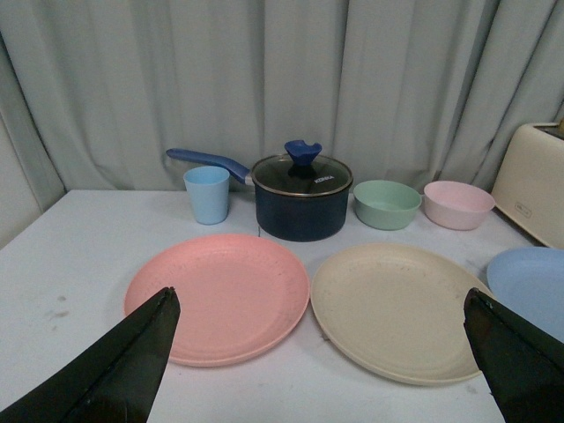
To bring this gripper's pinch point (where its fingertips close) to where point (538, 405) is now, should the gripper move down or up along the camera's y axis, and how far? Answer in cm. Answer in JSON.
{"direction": "down", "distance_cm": 1.9}

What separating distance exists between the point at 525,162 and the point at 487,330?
2.097 ft

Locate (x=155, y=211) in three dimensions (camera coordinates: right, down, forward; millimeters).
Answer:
(-234, -9, 651)

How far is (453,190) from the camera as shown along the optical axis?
68.0 cm

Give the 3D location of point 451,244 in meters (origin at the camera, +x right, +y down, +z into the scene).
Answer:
(0.281, 0.046, 0.580)

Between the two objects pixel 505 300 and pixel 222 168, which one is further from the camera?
pixel 222 168

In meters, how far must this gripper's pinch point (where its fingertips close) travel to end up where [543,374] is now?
0.055

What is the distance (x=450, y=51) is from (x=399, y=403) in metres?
0.524

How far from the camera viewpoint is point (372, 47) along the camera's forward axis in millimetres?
545

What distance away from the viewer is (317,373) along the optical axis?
370 mm

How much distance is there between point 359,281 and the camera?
1.587 ft

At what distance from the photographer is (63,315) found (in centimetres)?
43.6

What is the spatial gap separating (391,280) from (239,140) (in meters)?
0.358

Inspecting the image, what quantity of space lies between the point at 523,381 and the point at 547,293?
515mm

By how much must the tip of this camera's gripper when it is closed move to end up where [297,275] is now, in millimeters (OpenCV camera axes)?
(12, 57, 370)

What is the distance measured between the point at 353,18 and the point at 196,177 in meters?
0.354

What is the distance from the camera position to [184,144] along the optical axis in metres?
0.645

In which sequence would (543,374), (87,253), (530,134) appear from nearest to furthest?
(543,374) < (87,253) < (530,134)

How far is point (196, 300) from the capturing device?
1.493 feet

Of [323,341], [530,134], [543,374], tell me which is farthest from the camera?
[530,134]

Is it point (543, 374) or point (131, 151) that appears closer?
point (543, 374)

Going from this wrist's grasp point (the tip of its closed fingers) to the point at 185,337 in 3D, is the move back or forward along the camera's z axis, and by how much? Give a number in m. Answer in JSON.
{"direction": "forward", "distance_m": 0.303}

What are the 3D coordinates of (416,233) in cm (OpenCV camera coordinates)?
(23.2, 2.9, 60.5)

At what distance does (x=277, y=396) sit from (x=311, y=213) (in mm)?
274

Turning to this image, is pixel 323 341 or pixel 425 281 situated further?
pixel 425 281

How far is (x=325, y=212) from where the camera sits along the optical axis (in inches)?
21.77

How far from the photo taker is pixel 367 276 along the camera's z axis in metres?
0.493
